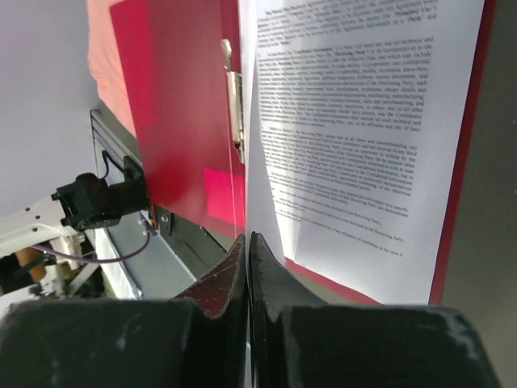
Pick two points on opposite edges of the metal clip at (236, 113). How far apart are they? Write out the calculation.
True size ≈ 13.0 cm
Endpoints: (229, 41), (242, 162)
Size in pixels = sqrt((242 - 229)^2 + (162 - 41)^2) = 122 px
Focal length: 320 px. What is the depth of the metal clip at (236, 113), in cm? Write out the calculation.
Distance from the camera = focal length * true size / size in pixels = 320 * 13.0 / 122 = 34.1 cm
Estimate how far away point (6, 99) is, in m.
0.642
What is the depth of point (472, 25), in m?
0.180
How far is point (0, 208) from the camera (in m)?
0.746
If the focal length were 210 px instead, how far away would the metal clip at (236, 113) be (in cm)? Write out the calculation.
Distance from the camera = focal length * true size / size in pixels = 210 * 13.0 / 122 = 22.4 cm
